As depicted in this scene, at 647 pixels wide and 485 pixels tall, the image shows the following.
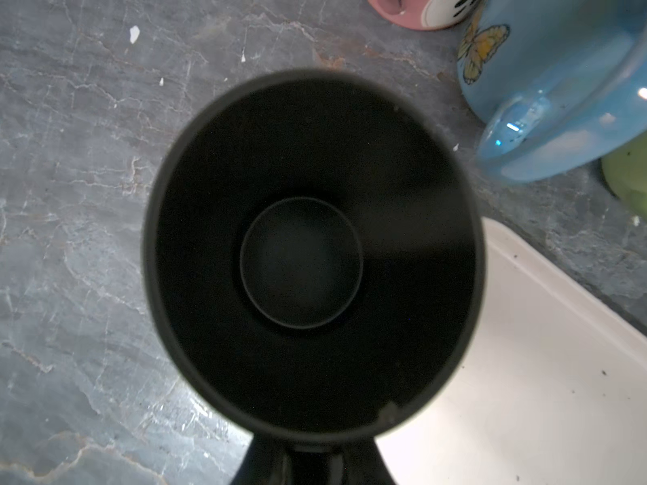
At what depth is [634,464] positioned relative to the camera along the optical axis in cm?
16.8

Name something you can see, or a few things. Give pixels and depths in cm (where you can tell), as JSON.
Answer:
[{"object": "black mug", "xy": [301, 260]}, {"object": "grey stone floor", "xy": [50, 251], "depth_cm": 16.5}, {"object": "blue butterfly mug", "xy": [574, 105]}]

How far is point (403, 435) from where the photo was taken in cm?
16.5

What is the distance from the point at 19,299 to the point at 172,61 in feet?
0.554

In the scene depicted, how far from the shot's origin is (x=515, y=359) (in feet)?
0.550

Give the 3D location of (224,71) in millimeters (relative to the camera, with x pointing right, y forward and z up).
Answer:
(-63, 170, 101)

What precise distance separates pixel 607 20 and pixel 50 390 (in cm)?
31.1

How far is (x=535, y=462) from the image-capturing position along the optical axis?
0.547ft

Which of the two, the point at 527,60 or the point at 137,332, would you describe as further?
the point at 137,332

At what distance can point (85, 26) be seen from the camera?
6.64 inches

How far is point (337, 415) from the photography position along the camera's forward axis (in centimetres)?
6.9

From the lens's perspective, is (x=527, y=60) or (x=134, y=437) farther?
(x=134, y=437)

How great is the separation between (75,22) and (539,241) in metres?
0.320

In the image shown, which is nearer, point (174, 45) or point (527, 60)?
point (527, 60)

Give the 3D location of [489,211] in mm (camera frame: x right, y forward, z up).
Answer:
(103, 173, 18)

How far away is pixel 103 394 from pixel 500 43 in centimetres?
28.1

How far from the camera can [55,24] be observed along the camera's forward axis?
0.552 feet

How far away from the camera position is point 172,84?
169 mm
